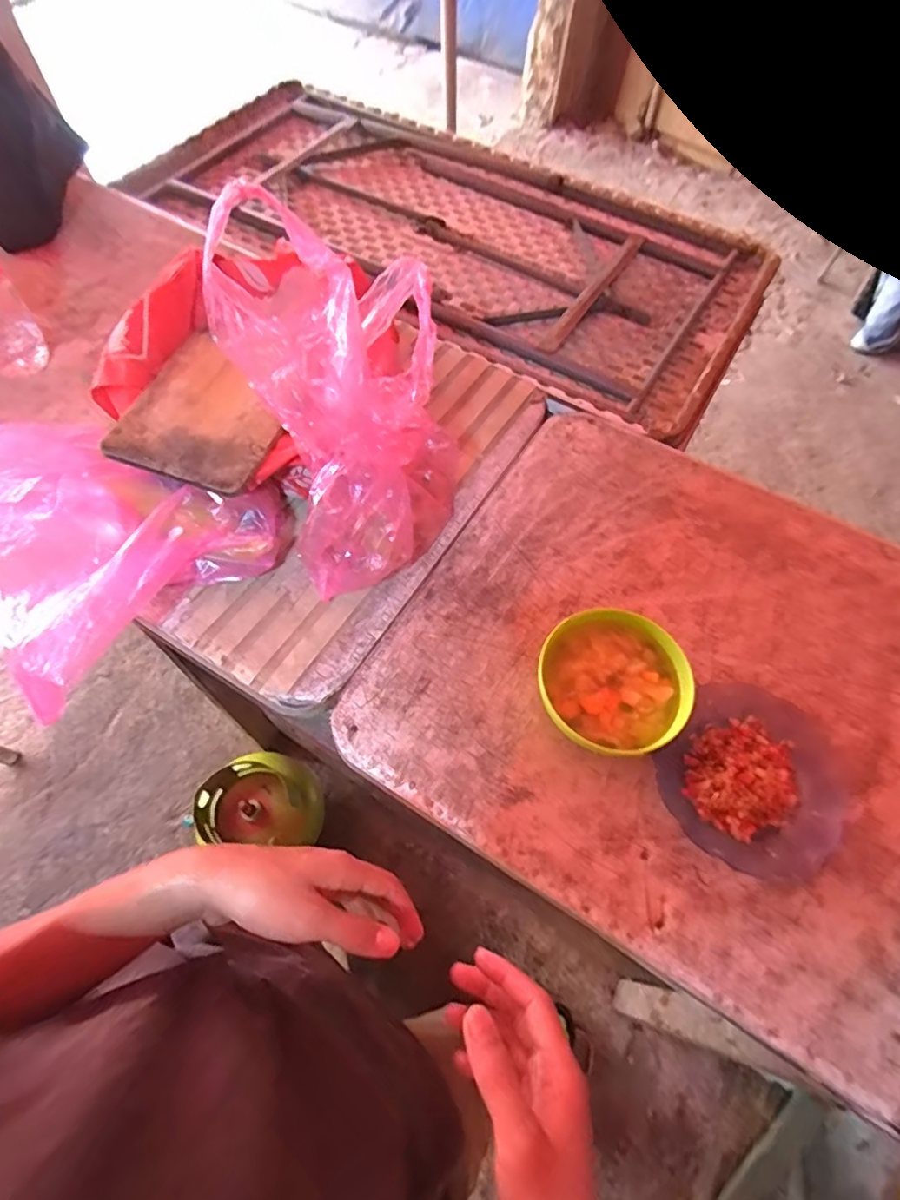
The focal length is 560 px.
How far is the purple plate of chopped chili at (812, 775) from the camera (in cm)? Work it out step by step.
Edge pixels: (663, 748), (829, 857)
Physical size ≈ 20.8 cm
Size in the image = sqrt((829 - 663)^2 + (857 - 748)^2) = 199 px
Distance = focal length * physical size / size in the image = 560 * 20.8 / 199 = 58.5 cm
